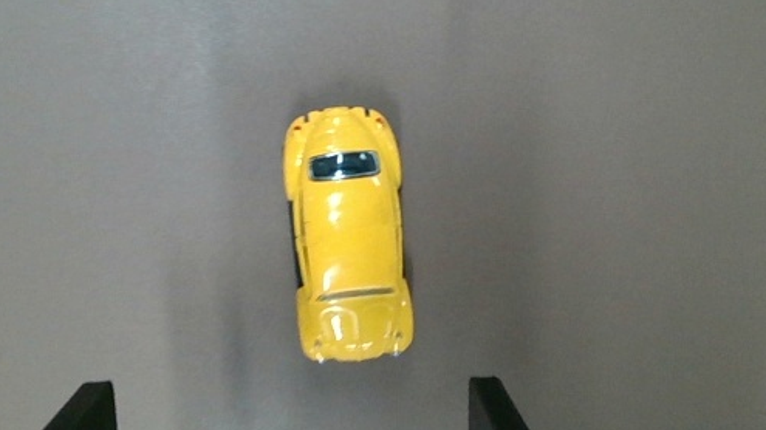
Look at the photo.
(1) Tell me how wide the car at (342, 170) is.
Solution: ~4.3 centimeters
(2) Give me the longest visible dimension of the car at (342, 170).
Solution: ~10.7 centimeters
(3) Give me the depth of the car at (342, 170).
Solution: ~23.2 centimeters
